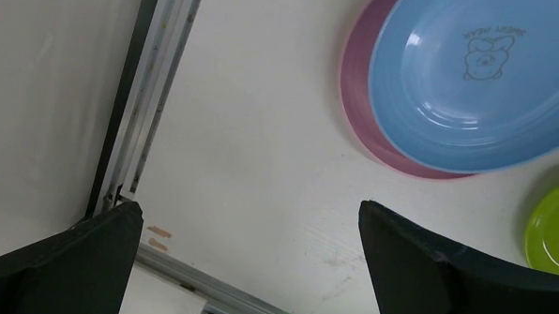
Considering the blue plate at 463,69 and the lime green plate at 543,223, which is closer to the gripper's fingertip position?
The blue plate.
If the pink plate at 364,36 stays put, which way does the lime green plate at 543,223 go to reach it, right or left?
Left.
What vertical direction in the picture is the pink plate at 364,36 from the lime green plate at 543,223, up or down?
Up.
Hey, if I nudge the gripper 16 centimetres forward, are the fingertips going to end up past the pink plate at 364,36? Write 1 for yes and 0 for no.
0
